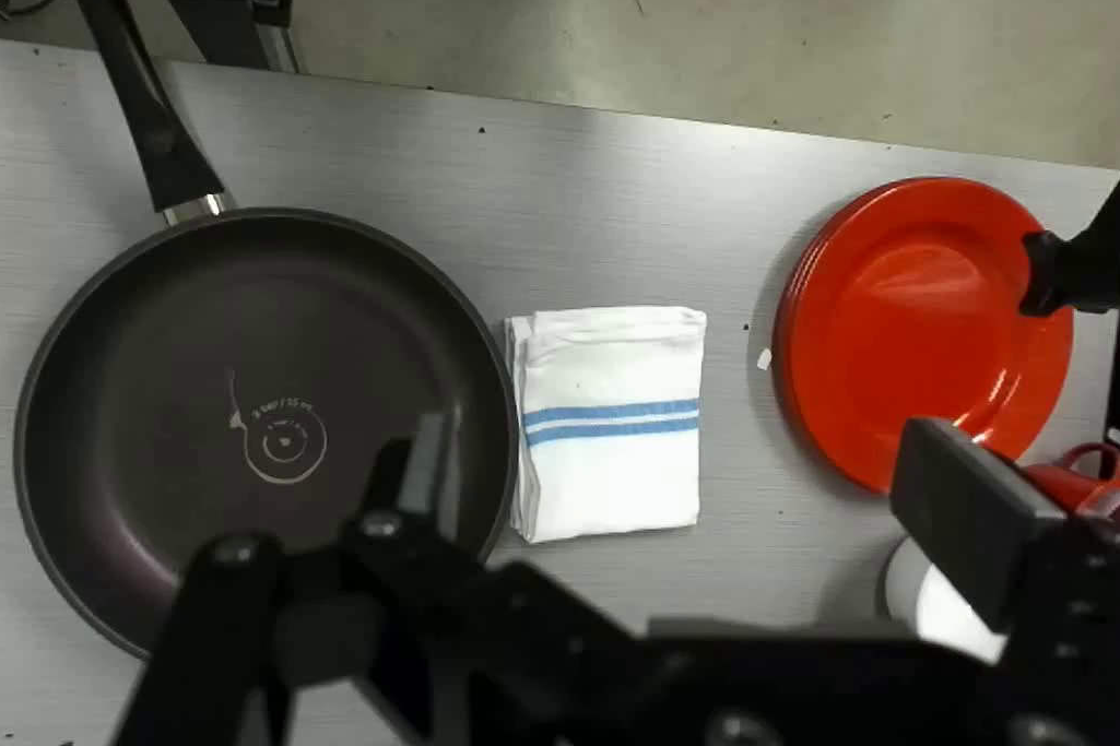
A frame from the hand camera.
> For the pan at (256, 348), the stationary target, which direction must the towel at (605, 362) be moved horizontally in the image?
left
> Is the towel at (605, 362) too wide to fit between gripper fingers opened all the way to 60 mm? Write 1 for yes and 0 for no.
1
